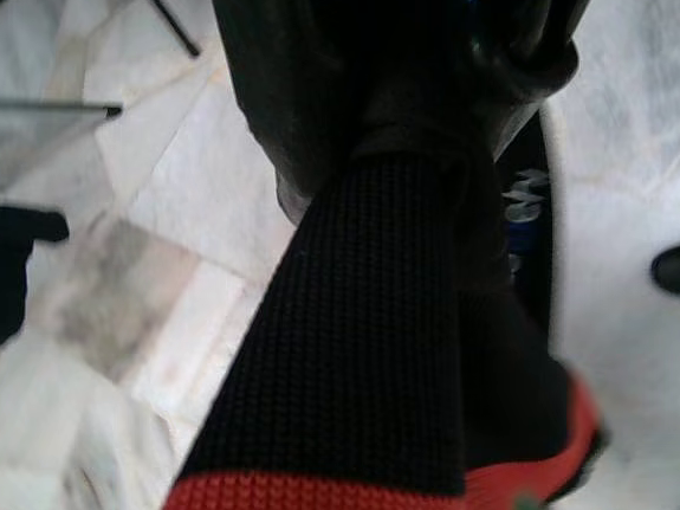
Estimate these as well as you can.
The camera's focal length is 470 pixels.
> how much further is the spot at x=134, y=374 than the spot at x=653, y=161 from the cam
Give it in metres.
about 0.29 metres
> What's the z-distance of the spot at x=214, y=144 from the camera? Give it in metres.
about 0.90 metres
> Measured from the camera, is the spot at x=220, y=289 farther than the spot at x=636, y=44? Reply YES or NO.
YES
